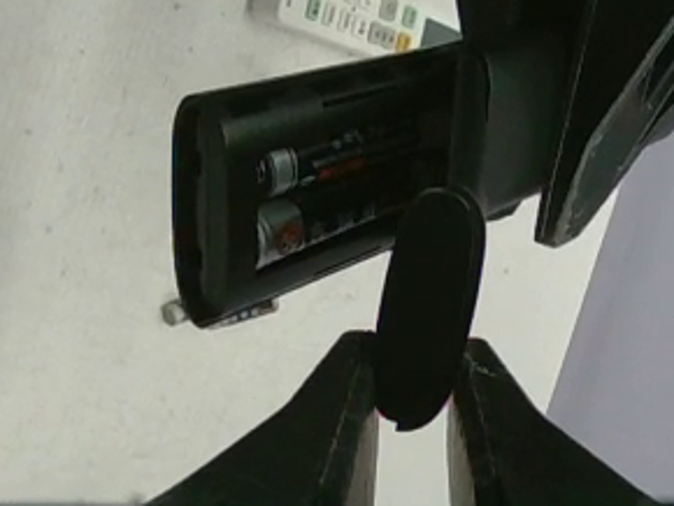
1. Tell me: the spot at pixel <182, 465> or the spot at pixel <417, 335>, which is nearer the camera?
The spot at pixel <417, 335> is closer.
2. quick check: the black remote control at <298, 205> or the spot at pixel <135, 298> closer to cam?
The black remote control at <298, 205> is nearer.
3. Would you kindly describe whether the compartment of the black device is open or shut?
It is open
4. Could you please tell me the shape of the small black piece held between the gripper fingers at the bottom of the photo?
Elongated with rounded ends
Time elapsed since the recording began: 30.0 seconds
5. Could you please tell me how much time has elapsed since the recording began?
The time elapsed since the recording began is 30.0 seconds.
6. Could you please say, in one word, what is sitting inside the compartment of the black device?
Batteries
